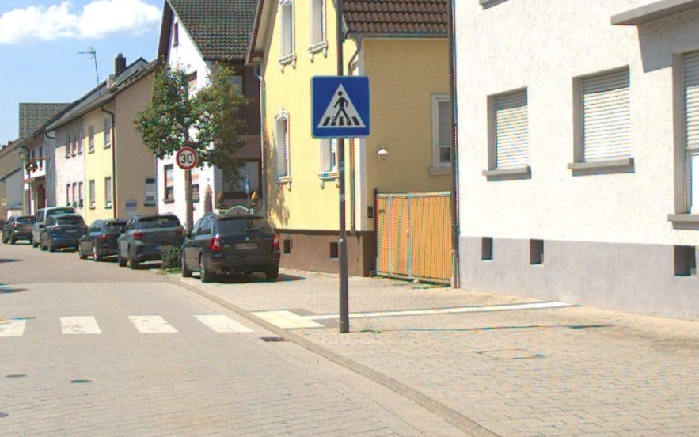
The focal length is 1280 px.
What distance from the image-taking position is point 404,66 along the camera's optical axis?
28688 mm

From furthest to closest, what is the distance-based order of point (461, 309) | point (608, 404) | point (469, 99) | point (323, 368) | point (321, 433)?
point (469, 99), point (461, 309), point (323, 368), point (608, 404), point (321, 433)

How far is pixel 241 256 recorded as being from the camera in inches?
1109

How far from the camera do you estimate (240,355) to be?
13834 millimetres

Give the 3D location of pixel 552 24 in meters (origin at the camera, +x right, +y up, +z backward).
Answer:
(3.17, 2.88, -19.96)

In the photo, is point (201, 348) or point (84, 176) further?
point (84, 176)

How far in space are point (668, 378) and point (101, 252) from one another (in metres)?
35.7

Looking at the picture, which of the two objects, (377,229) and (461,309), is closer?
(461,309)

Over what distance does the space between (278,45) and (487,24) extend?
40.6 ft

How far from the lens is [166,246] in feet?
123

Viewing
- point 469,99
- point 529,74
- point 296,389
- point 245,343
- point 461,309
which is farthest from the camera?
point 469,99

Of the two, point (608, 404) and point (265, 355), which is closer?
point (608, 404)

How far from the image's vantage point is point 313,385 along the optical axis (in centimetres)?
1125

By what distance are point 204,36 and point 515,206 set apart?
2343 centimetres

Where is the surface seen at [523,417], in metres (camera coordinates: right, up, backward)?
(1.26, -1.37, -9.30)

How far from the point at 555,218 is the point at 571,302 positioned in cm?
136

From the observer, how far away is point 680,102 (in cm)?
1651

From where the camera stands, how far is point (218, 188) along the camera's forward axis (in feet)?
136

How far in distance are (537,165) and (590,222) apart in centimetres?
195

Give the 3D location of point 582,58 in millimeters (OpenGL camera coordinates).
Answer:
(3445, 2271, -19018)

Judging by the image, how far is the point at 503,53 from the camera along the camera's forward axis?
2190cm

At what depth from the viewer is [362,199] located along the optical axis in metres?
28.4

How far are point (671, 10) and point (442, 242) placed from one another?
9807 mm
